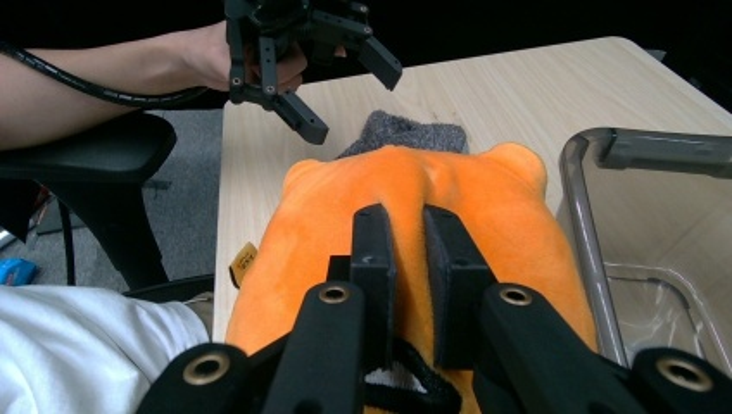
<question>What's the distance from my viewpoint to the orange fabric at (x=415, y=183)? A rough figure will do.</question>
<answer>10 cm</answer>
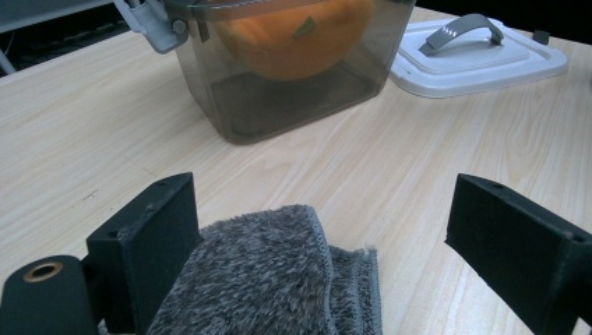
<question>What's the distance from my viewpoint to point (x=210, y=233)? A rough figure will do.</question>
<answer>17 cm</answer>
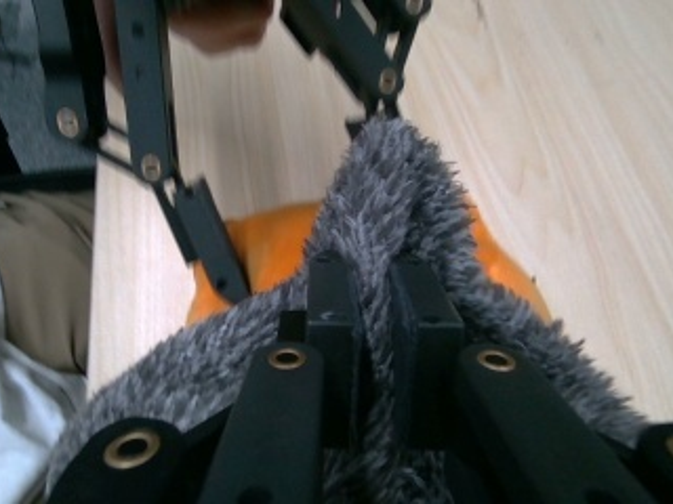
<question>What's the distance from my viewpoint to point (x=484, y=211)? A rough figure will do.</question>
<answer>26 cm</answer>
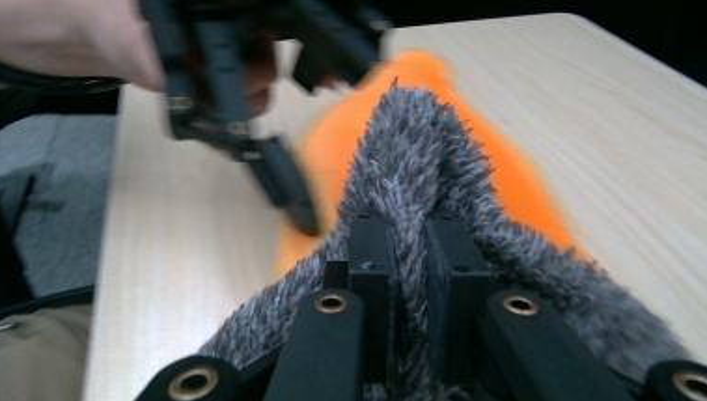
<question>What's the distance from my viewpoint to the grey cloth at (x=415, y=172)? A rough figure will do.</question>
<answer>10 cm</answer>
